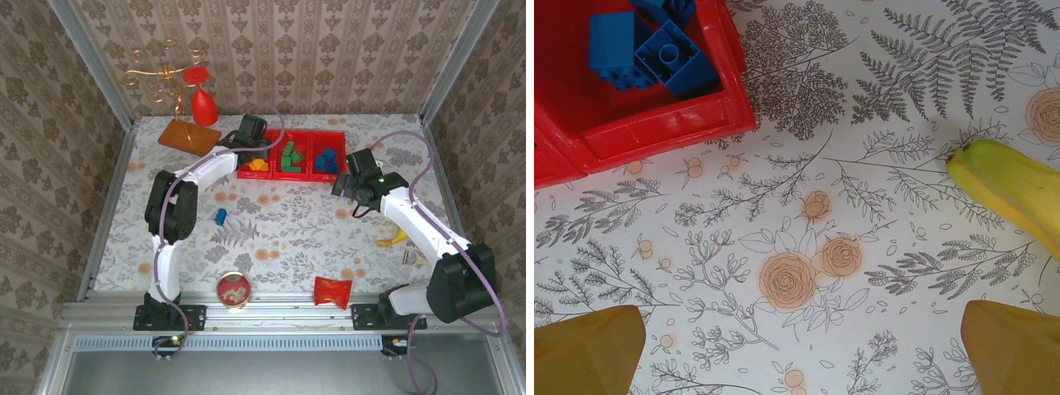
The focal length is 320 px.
Is the blue blocks @ (657,49) left or right of the gripper, and by how much? [meters]
Best guess: 0.092 m to the left.

How far up or down in the gripper frame must the TCP shift to be aligned with the blue blocks @ (657,49)? [meters]
0.071 m up in the tool frame.

